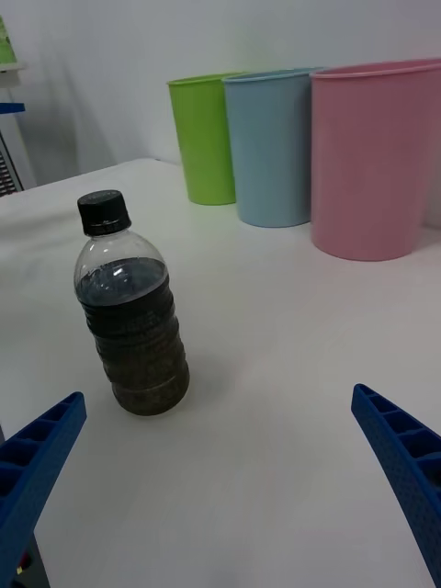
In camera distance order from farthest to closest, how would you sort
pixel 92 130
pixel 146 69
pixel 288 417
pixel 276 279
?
pixel 92 130, pixel 146 69, pixel 276 279, pixel 288 417

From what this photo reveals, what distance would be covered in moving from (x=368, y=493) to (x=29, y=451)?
22.0cm

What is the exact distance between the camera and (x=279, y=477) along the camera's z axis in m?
0.253

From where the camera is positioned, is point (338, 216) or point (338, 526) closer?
point (338, 526)

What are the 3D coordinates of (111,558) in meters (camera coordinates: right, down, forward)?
(-0.065, 0.163, 0.222)

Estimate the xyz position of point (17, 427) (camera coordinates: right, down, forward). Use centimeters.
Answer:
(-17.5, 11.5, 31.5)

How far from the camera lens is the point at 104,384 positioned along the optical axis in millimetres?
348

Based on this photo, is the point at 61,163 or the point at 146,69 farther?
the point at 61,163

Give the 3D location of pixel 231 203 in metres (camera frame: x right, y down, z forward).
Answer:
(0.029, -0.188, 0.727)

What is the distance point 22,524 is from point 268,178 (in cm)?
54.8

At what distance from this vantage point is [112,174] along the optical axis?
3.432ft

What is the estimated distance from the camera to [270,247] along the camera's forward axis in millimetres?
549

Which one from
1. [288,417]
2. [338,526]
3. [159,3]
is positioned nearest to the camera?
[338,526]

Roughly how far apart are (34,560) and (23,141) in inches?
111.95

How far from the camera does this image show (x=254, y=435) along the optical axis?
284 mm

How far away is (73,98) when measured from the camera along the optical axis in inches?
56.84

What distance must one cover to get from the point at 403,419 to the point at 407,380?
0.221 metres

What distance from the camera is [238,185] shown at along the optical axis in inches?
24.27

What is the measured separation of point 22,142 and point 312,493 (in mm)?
2915

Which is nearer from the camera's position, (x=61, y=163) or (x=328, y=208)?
(x=328, y=208)

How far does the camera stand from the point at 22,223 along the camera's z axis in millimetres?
770

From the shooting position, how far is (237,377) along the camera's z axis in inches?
13.29

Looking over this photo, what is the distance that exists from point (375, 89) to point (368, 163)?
7.8 cm
